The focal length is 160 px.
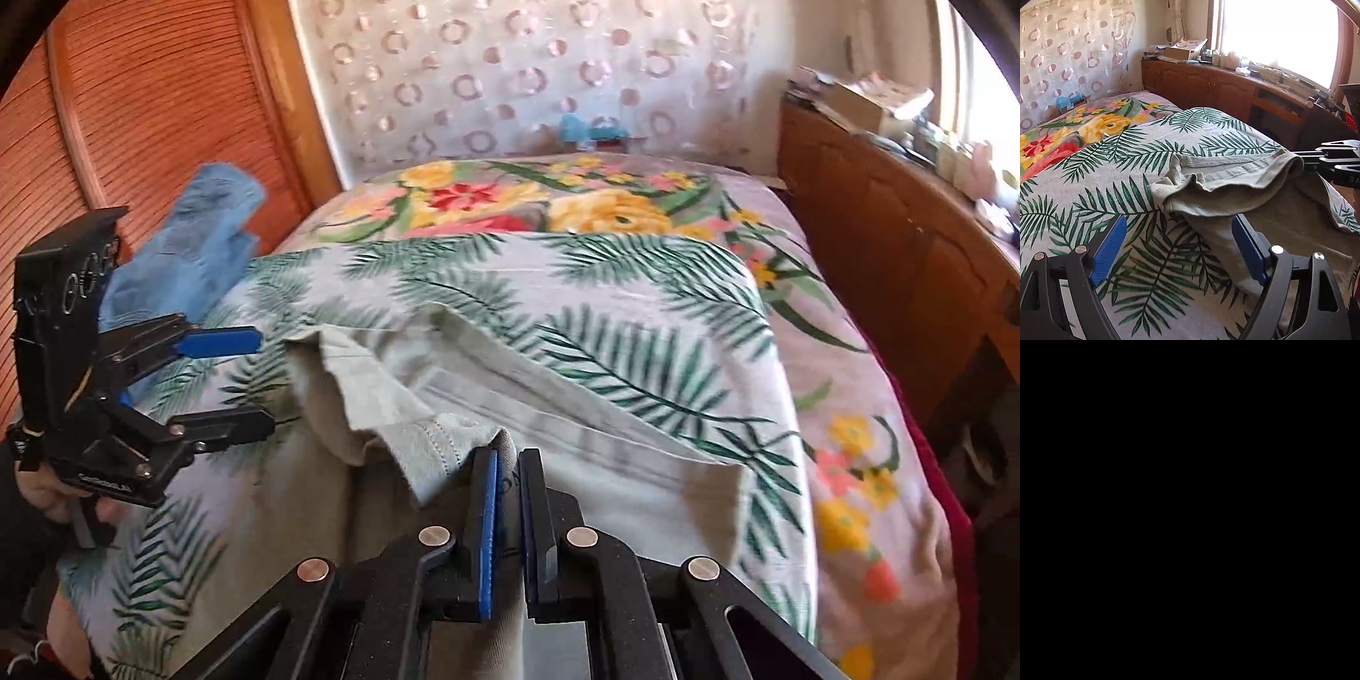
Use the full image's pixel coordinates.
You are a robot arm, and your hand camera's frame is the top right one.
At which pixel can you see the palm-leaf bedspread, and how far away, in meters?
[1104,170], 0.189 meters

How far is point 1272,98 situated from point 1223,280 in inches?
46.40

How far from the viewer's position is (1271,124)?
44.37 inches

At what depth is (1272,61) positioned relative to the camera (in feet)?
3.767

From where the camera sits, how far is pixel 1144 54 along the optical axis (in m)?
1.511

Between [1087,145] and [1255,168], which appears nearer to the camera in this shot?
[1255,168]

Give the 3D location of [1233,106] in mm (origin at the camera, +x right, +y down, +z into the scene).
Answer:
(356, -516, 1214)

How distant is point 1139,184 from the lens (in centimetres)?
18.0

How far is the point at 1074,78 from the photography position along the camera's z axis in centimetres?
113.8

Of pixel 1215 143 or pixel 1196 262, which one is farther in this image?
pixel 1215 143

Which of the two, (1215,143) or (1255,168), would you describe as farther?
(1215,143)

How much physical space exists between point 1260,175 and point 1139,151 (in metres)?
0.169

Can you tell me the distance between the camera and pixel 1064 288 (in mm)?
80

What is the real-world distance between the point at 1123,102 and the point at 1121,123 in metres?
0.335

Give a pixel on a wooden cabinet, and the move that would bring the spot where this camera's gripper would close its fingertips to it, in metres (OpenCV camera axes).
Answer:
(1221, 86), offset (0.280, -0.726, 1.057)

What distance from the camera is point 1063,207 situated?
0.460ft

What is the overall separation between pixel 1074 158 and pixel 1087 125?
693mm

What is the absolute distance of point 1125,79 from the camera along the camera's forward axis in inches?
61.74

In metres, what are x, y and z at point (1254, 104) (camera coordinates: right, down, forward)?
(0.490, -0.493, 1.088)
